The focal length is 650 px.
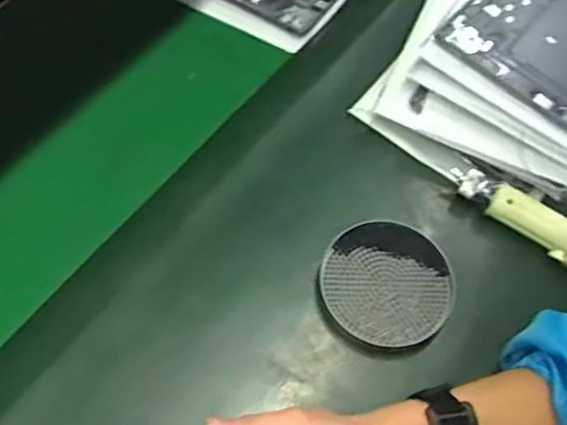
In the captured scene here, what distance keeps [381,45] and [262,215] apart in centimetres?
20.0

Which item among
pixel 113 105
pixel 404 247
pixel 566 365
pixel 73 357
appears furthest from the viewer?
pixel 113 105

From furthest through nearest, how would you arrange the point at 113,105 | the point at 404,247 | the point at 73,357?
the point at 113,105 > the point at 404,247 > the point at 73,357

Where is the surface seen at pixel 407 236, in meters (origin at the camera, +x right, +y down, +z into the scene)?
(0.109, 0.021, 0.570)

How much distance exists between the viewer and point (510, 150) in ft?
1.97

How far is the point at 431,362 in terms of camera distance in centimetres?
53.7

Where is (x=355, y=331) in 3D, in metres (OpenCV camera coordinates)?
(0.060, 0.099, 0.539)

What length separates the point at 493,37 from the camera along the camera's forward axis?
2.036 ft

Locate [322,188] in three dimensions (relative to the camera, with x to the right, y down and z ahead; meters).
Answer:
(0.038, -0.023, 0.623)

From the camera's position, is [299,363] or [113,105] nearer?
[299,363]

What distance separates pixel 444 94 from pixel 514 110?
0.07 m

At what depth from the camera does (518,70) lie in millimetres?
609

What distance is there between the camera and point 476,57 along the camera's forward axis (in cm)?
61.5

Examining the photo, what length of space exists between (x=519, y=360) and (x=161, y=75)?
44.5 centimetres

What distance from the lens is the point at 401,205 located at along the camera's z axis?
2.039 ft

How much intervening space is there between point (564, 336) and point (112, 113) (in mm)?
484

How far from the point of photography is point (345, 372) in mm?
525

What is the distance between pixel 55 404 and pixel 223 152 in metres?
0.25

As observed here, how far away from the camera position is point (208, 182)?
0.59 metres

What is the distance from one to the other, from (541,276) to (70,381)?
418 mm

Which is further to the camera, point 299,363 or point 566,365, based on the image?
point 299,363

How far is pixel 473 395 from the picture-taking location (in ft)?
1.52

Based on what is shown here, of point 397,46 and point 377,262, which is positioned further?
point 397,46
